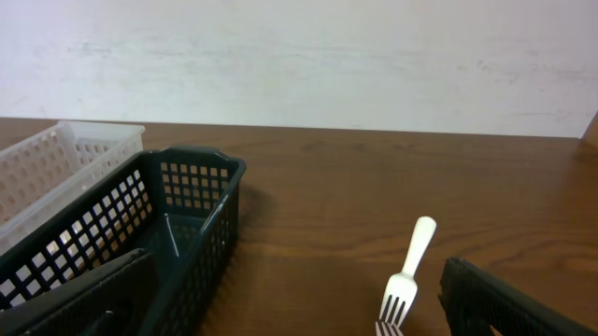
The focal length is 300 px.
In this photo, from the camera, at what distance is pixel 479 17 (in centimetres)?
49.7

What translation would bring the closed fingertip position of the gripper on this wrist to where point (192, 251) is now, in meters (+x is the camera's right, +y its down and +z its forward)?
(-0.074, 0.026, 0.123)

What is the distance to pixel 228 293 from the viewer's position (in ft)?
0.939

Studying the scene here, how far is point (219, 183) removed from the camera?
34.2 centimetres

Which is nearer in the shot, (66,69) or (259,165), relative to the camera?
(259,165)

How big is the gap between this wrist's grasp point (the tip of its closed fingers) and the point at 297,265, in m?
0.232

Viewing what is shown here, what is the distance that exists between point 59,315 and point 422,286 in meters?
0.305

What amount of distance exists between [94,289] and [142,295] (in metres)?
0.021

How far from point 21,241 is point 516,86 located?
72.6 cm

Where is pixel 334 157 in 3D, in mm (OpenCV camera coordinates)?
(67, -16, 521)

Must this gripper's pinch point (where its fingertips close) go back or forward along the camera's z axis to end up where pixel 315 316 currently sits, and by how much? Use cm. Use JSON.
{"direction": "forward", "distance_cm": 17.2}

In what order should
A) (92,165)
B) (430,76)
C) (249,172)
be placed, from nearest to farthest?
(92,165) → (249,172) → (430,76)

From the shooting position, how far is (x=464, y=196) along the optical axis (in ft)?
1.405

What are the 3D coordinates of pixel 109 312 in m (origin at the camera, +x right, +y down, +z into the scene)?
(-0.047, 0.037, 0.075)

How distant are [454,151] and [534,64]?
0.683ft

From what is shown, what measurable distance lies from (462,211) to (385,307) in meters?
0.198

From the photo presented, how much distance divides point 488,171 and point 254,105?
0.428 meters

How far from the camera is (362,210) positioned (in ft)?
1.304

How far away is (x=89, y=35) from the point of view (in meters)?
0.537

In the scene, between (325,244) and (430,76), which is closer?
(325,244)

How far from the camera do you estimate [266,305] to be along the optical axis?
27.6cm

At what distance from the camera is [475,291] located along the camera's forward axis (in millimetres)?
77

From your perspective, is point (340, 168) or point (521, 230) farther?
point (340, 168)

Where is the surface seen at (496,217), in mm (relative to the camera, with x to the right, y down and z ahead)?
(259, 66, 388)

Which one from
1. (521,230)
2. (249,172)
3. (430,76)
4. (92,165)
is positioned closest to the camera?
(92,165)

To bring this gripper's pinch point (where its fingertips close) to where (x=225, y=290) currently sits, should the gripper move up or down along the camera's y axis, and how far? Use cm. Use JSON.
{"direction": "down", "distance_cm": 8.4}

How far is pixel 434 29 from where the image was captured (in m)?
0.509
